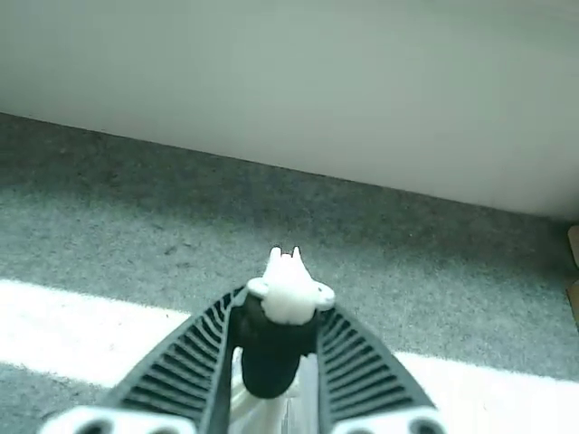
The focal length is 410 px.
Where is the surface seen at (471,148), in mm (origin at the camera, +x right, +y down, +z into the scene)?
(178, -72, 427)

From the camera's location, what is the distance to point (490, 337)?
1.288 ft

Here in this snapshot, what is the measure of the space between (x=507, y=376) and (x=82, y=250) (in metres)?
0.41

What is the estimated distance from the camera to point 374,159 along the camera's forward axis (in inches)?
18.00

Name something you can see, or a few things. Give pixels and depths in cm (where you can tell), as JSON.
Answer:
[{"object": "white cap", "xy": [289, 287]}, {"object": "pale wall", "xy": [362, 89], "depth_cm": 38.9}]

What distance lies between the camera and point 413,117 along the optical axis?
40.6cm

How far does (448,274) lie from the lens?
1.406 ft

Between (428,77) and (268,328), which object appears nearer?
(268,328)

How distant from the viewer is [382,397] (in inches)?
3.20

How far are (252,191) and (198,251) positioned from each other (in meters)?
0.10

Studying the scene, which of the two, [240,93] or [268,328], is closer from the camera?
[268,328]

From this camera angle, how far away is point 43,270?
0.38 meters

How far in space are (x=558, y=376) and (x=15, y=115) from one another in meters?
0.64

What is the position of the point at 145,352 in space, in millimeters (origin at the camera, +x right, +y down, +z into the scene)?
(-131, 114, 345)

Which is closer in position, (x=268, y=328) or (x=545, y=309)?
(x=268, y=328)

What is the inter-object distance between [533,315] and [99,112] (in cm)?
51.2

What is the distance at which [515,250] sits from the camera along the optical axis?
1.502 ft

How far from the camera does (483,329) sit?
0.40 m
